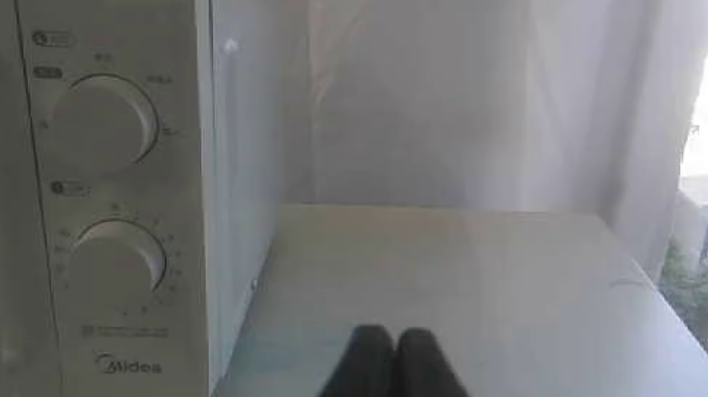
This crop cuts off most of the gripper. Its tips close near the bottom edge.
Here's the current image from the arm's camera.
The microwave @ column 105, row 108 is located 26.0cm from the end effector's fingertips.
